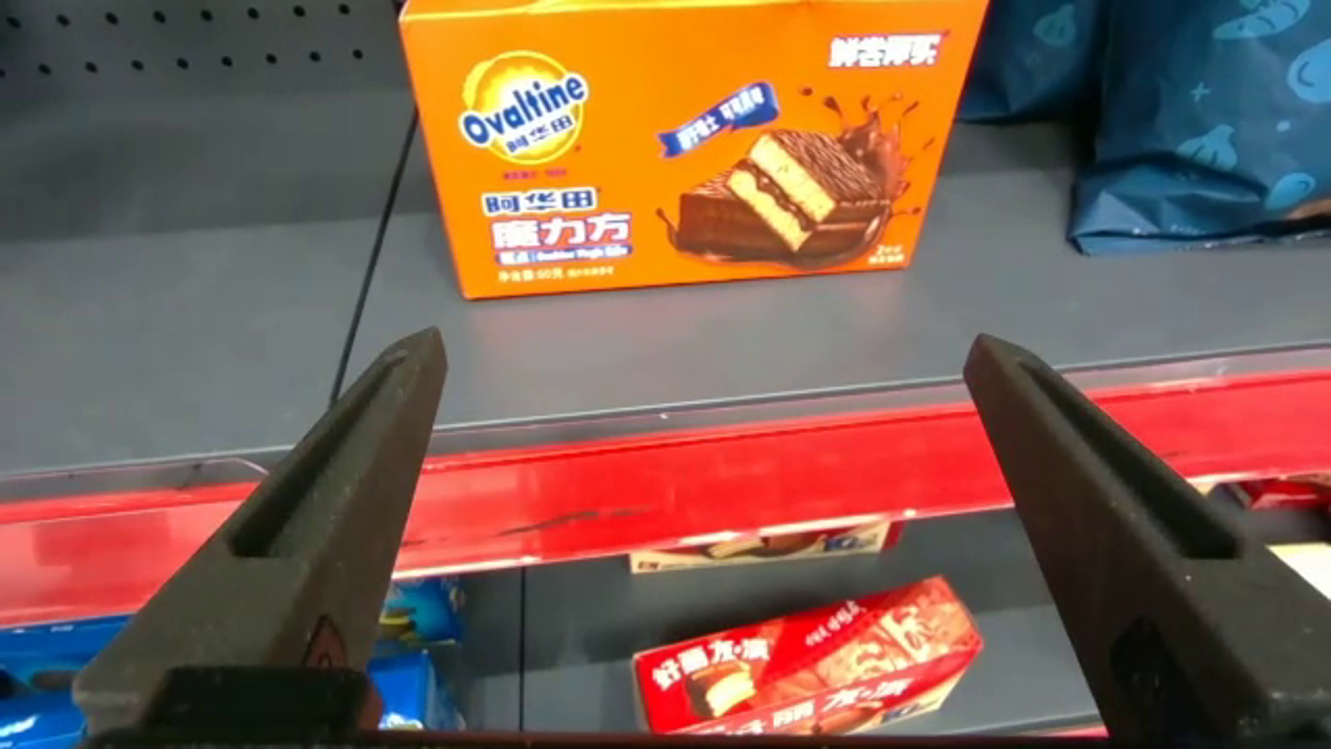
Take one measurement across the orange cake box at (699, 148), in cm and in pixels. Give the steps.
Actual span ≈ 18.0 cm
Endpoints: (429, 148), (943, 148)
Apparent span = 943 − 429 = 514 px
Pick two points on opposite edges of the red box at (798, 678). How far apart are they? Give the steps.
Actual span ≈ 24.8 cm
Endpoints: (648, 717), (979, 633)
Apparent span = √((979 − 648)² + (717 − 633)²) = 341 px
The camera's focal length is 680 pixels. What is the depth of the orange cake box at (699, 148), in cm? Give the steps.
Depth = focal length × actual span ÷ apparent span = 680 × 18.0 ÷ 514 = 23.8 cm
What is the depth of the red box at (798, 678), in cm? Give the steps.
Depth = focal length × actual span ÷ apparent span = 680 × 24.8 ÷ 341 = 49.5 cm
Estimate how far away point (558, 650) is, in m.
0.594
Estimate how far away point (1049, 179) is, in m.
0.333
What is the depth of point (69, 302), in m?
0.264
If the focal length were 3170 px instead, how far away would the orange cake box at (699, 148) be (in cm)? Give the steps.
Depth = focal length × actual span ÷ apparent span = 3170 × 18.0 ÷ 514 = 111.0 cm
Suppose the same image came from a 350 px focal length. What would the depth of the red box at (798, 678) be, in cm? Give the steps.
Depth = focal length × actual span ÷ apparent span = 350 × 24.8 ÷ 341 = 25.5 cm
